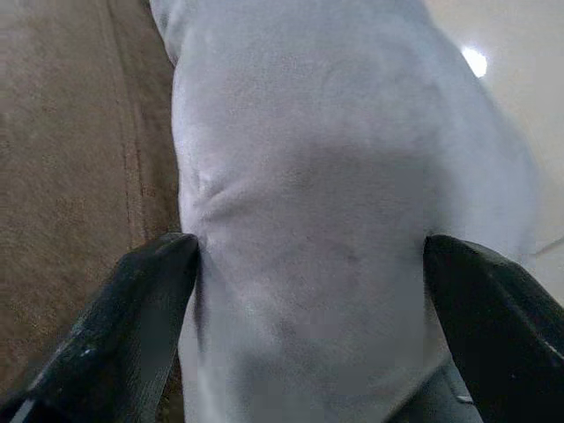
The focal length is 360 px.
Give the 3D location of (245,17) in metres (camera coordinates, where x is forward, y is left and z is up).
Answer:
(0.120, 0.013, 0.066)

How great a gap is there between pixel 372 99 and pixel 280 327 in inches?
2.76

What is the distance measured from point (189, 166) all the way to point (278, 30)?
0.05m

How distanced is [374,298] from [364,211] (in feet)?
0.08

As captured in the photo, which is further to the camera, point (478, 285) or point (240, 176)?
point (240, 176)

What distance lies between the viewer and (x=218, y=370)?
0.329ft

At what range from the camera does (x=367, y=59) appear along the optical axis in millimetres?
111

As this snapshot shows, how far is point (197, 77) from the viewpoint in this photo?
117 millimetres

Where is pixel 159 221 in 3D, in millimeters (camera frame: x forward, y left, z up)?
(164, 57, -4)

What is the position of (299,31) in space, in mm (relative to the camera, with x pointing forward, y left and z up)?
(113, -4, 58)

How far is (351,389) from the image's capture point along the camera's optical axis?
96mm

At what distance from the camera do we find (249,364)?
0.10 metres

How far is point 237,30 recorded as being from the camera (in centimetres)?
11.7

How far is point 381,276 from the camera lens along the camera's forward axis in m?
0.10

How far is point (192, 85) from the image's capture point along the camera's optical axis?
118 millimetres

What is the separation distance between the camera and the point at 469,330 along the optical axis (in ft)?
0.27

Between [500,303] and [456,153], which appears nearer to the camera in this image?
[500,303]

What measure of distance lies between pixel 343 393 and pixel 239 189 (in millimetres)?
61

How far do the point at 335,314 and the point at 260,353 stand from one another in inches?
0.88

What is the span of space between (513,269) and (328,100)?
0.06 metres
